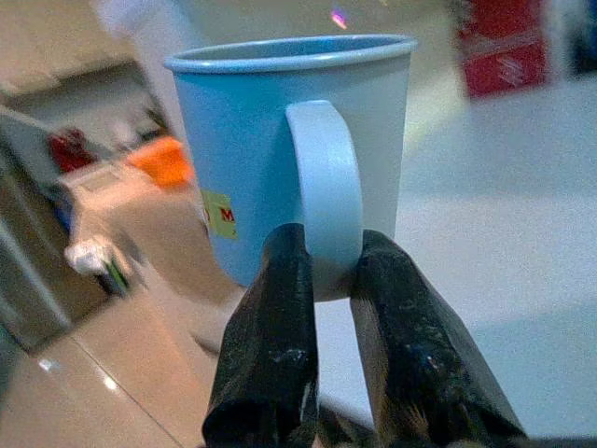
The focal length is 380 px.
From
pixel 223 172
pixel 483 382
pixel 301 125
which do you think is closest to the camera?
pixel 483 382

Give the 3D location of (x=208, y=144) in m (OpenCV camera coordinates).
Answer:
(-0.028, -0.023, 0.116)

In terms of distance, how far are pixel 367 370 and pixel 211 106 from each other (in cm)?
7.8

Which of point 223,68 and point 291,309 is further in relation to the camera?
point 223,68

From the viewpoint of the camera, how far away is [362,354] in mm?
75

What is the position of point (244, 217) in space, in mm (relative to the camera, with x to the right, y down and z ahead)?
(-17, -1, 122)

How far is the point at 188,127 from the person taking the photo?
0.123 m

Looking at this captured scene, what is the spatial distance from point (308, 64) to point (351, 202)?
0.120 feet

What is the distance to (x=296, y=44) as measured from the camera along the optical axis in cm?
15.8

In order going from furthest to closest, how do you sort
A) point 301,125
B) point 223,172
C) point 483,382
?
point 223,172 > point 301,125 > point 483,382

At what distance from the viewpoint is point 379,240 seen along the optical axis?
0.282 ft

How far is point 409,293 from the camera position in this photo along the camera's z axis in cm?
6.7

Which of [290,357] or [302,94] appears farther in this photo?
[302,94]

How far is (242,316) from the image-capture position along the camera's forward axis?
68 millimetres

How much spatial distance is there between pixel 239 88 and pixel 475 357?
8.0 cm

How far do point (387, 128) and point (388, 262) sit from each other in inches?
2.26

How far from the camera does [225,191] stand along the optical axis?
0.399 feet

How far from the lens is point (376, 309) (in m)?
0.067

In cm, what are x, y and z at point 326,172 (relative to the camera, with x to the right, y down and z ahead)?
(0.6, -1.0, 7.7)

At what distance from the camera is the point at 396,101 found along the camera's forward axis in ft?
0.381

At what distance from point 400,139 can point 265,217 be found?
0.183 ft

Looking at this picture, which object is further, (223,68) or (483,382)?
(223,68)
